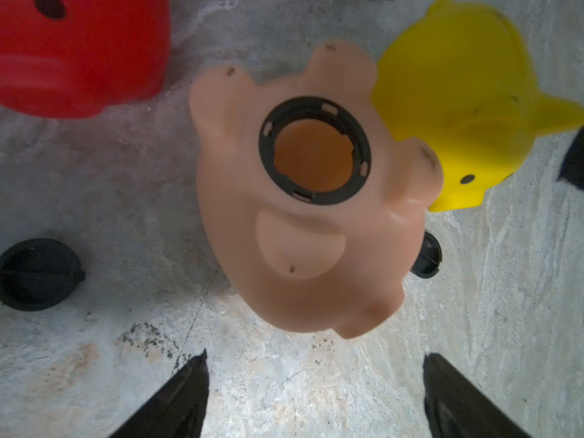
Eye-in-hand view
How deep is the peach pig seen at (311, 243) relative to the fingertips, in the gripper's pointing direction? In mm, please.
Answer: 15 millimetres
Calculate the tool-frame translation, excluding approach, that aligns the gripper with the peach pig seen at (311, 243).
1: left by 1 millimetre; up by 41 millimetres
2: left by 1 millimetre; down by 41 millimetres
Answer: 1
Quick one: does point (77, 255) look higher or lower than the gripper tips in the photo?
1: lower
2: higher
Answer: 2
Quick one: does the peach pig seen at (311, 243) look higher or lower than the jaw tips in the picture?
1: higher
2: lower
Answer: 1
